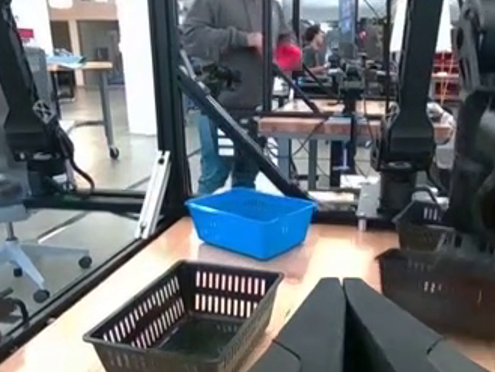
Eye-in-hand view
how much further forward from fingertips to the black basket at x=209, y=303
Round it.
around 0.35 m
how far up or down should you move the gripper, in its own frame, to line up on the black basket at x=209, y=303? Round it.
down: 0.20 m
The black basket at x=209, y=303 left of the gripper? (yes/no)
yes
